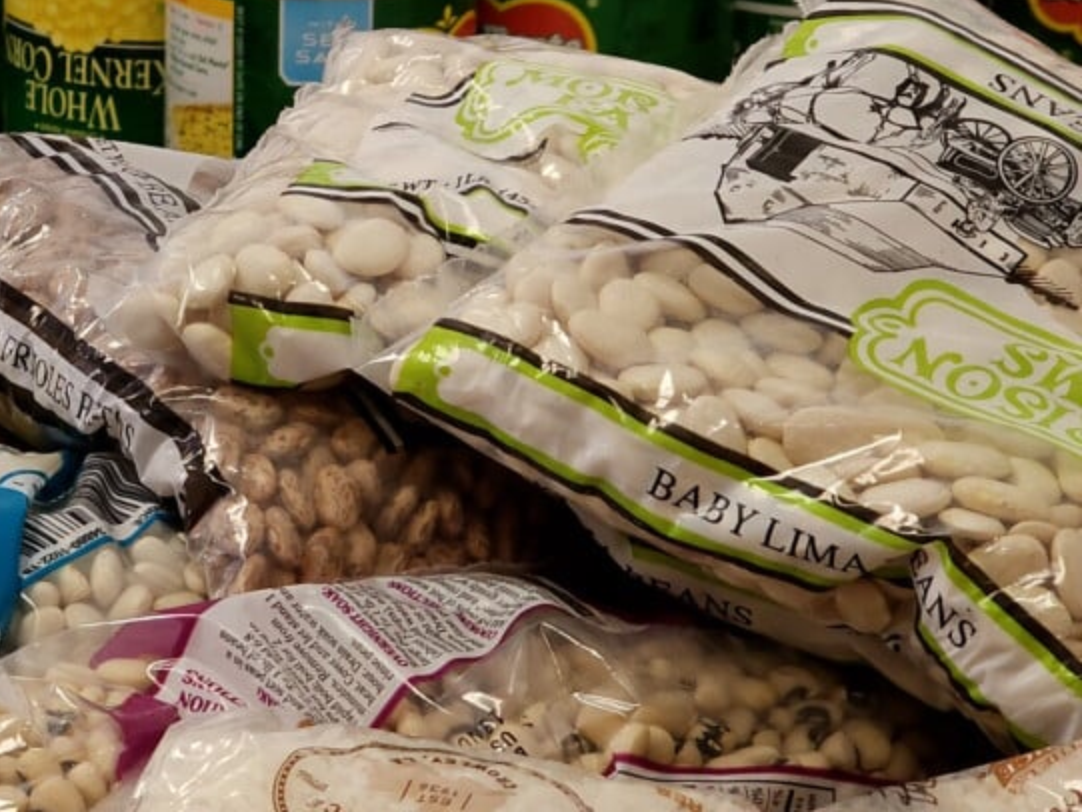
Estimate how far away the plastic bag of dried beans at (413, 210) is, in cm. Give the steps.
Edge pixels: (111, 323), (715, 86)
True size ≈ 13.3 cm
Apparent size = √((715 − 111)² + (323 − 86)²) = 649 px
Focal length ≈ 5340 px
Depth = focal length × true size ÷ apparent size = 5340 × 13.3 ÷ 649 = 109.4 cm
